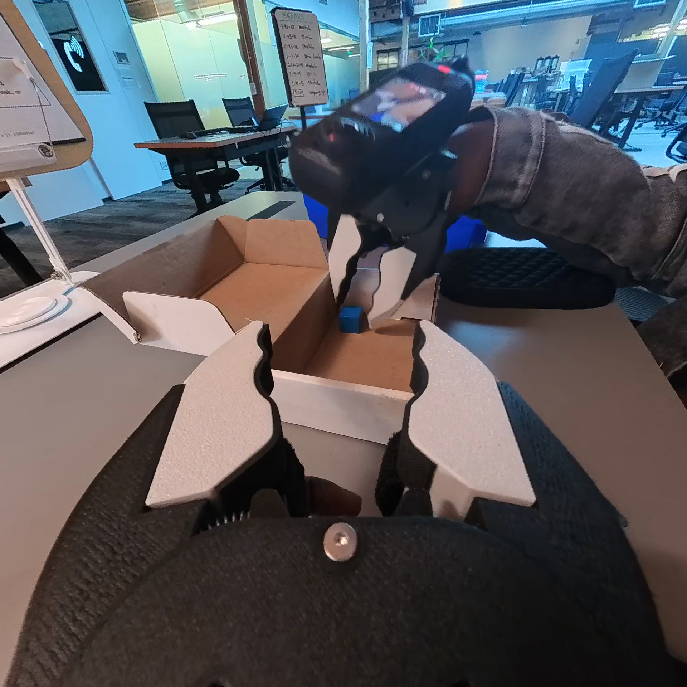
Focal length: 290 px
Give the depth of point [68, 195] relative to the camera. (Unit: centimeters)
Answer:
Depth: 365.2 cm.
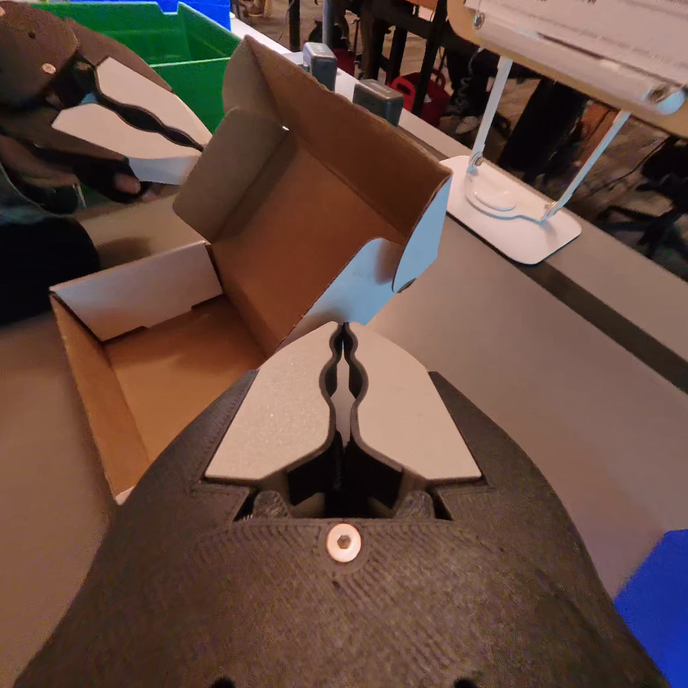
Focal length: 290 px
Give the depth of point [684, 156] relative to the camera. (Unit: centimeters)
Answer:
Depth: 123.4 cm.
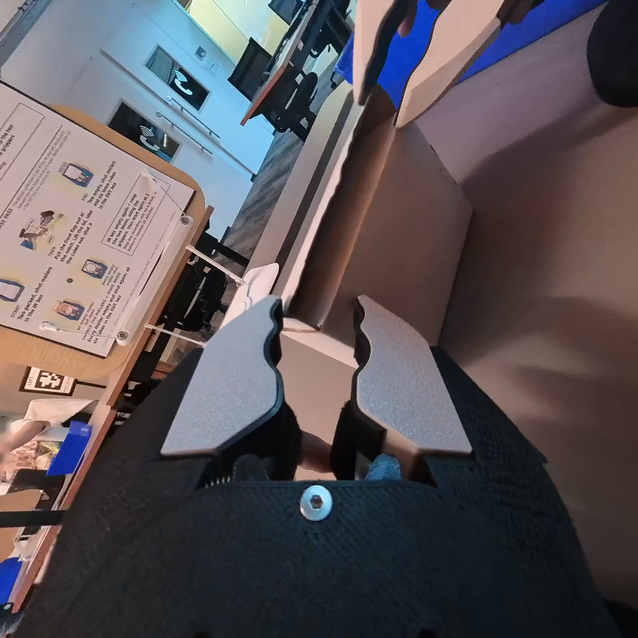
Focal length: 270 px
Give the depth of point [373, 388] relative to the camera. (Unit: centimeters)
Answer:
Depth: 7.7 cm.
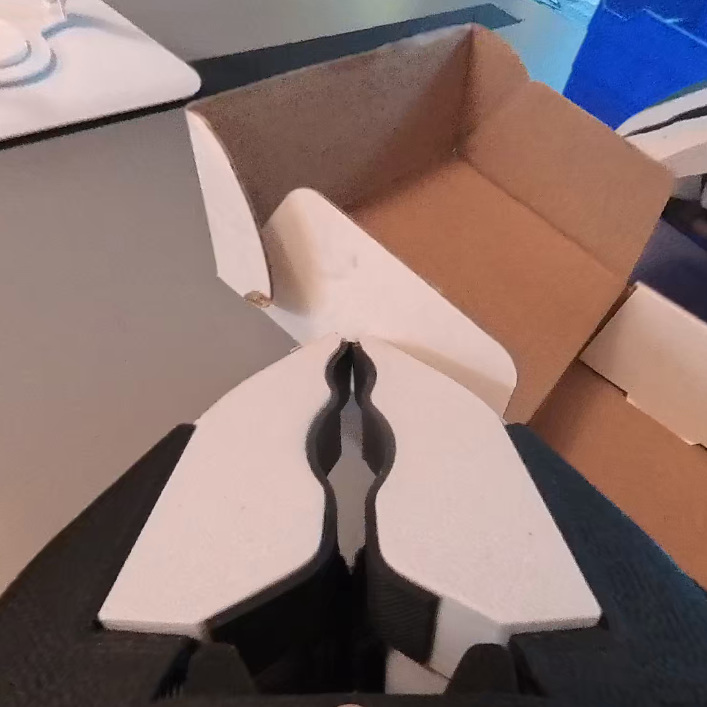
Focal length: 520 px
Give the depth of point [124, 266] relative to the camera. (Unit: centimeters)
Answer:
Depth: 24.5 cm.
